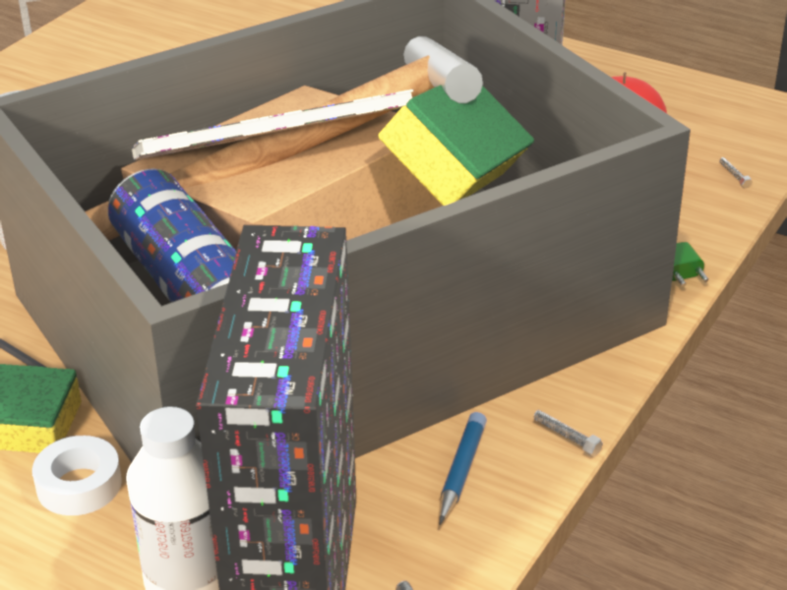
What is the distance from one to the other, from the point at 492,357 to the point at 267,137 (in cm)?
22.0

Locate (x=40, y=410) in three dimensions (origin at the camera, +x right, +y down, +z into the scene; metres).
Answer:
(-0.237, 0.078, 1.001)

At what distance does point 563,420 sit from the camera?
1032 millimetres

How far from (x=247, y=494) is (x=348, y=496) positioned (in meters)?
0.163

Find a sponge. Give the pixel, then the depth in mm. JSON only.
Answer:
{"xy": [454, 142], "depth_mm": 974}

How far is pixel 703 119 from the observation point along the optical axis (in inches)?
53.35

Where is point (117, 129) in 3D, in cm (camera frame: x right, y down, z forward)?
(-20.6, -12.4, 111.2)

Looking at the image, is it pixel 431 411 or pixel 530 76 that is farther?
pixel 530 76

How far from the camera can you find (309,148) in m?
1.063

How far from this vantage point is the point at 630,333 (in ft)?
3.597

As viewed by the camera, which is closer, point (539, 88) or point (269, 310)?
point (269, 310)

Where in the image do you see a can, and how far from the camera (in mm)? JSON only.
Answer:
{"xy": [170, 234], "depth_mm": 954}

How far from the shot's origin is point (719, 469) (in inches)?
84.15

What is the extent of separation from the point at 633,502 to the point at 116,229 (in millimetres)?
1250

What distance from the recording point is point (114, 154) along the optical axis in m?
1.122

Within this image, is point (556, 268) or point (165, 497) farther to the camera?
point (556, 268)

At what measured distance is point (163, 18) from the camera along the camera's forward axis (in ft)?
5.026

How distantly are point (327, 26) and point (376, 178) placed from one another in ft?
0.615

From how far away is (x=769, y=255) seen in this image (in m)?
2.556
